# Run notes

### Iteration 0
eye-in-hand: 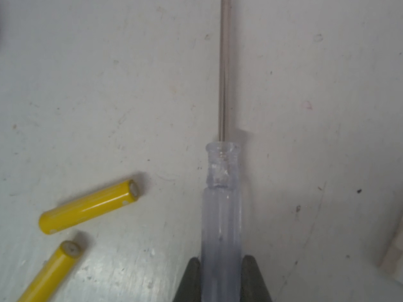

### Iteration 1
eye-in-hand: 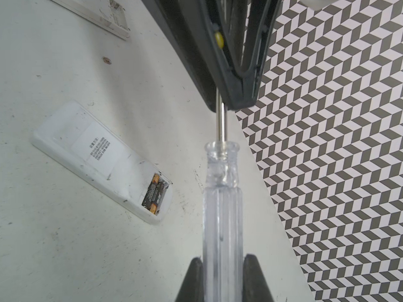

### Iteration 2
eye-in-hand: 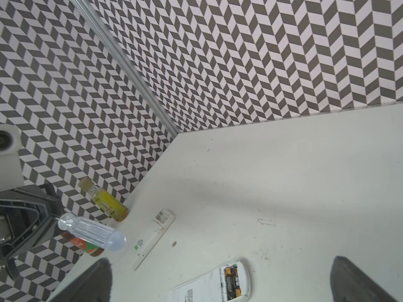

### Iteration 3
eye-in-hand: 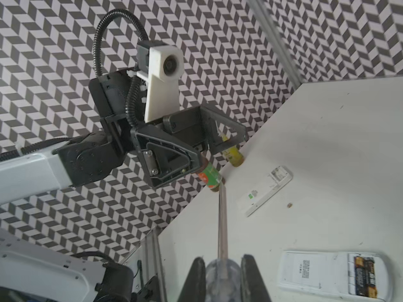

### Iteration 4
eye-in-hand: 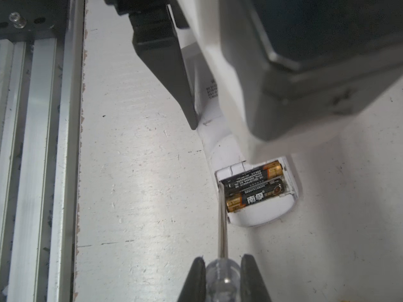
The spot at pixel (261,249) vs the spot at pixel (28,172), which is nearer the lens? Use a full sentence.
From the camera's viewpoint, the closer of the spot at pixel (261,249) and the spot at pixel (28,172) is the spot at pixel (261,249).
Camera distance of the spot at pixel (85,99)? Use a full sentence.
The camera sees the spot at pixel (85,99) at a depth of 200 mm.
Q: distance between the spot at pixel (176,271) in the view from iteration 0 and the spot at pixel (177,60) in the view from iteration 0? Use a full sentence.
Going straight from the spot at pixel (176,271) in the view from iteration 0 to the spot at pixel (177,60) in the view from iteration 0 covers 94 mm.
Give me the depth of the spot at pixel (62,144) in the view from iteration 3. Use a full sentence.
The spot at pixel (62,144) in the view from iteration 3 lies at roughly 290 mm from the camera.
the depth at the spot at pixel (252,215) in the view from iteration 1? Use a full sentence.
Judging by eye, the spot at pixel (252,215) in the view from iteration 1 is 461 mm from the camera.
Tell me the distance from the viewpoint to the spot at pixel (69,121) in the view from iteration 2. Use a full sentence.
The spot at pixel (69,121) in the view from iteration 2 has a depth from the camera of 699 mm.
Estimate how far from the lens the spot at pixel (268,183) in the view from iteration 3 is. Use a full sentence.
Looking through the camera, the spot at pixel (268,183) in the view from iteration 3 is about 491 mm away.
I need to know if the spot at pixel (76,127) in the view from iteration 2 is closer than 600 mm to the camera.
No
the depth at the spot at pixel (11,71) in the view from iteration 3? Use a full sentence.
The estimated depth of the spot at pixel (11,71) in the view from iteration 3 from the camera is 565 mm.
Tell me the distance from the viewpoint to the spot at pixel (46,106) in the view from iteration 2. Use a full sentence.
Measured from the camera, the spot at pixel (46,106) in the view from iteration 2 is 662 mm away.
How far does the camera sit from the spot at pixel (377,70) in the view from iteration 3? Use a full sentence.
Seen from the camera, the spot at pixel (377,70) in the view from iteration 3 lies at a depth of 495 mm.
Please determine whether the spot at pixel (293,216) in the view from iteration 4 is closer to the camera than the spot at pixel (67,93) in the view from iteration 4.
Yes
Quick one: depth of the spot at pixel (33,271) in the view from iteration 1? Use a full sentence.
The spot at pixel (33,271) in the view from iteration 1 sits 161 mm from the camera.
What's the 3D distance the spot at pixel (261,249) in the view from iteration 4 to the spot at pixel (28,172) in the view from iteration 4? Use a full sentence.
The actual distance between the spot at pixel (261,249) in the view from iteration 4 and the spot at pixel (28,172) in the view from iteration 4 is close to 195 mm.
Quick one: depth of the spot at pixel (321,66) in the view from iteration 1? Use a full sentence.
In camera coordinates, the spot at pixel (321,66) in the view from iteration 1 has a depth of 503 mm.
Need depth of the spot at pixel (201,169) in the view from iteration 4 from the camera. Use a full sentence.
Looking through the camera, the spot at pixel (201,169) in the view from iteration 4 is about 172 mm away.
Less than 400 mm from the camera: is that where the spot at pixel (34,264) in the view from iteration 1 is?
Yes
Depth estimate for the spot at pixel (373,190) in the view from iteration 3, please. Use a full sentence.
The estimated depth of the spot at pixel (373,190) in the view from iteration 3 from the camera is 327 mm.
